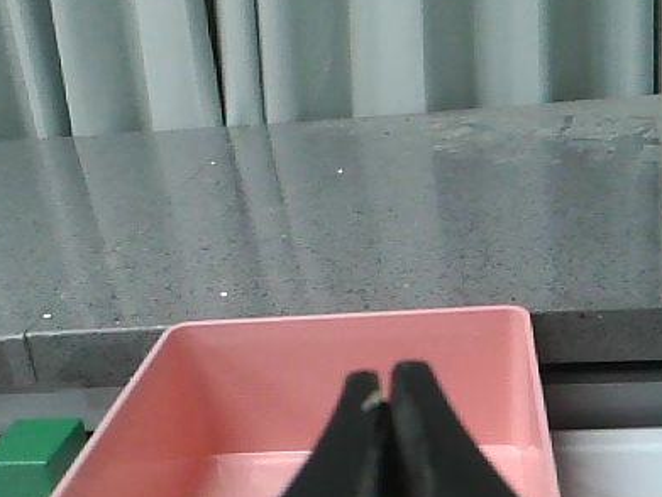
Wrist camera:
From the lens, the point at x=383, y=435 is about 9.3 centimeters away.
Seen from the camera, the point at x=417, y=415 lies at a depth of 9.7 centimeters.
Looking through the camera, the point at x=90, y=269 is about 69.7 centimeters away.
